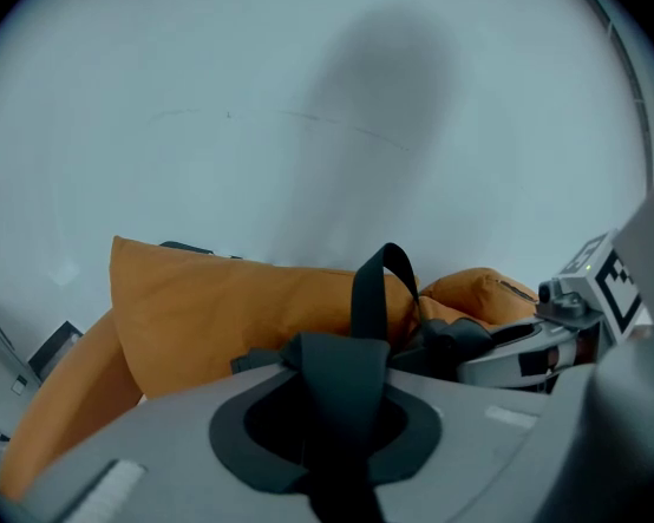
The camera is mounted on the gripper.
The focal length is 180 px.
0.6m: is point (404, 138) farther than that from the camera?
no
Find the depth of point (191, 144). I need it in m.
0.272m
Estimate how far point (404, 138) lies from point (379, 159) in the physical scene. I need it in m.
0.065m
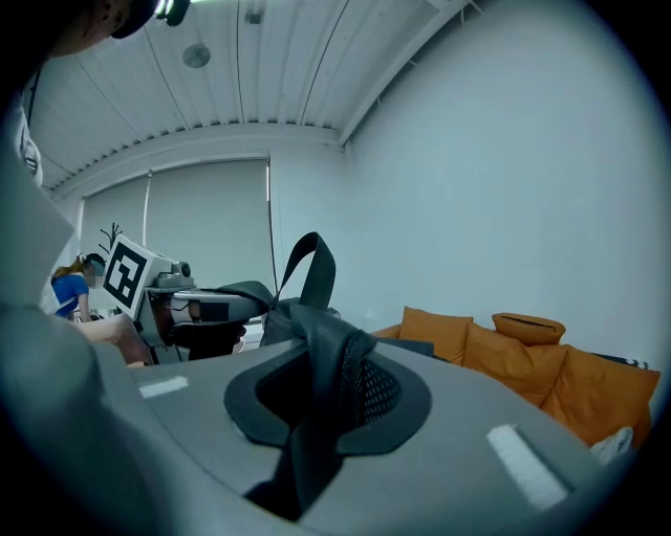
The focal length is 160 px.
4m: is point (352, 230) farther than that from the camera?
no
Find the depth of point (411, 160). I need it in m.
1.131m
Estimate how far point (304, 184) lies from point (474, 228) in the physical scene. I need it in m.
1.830m
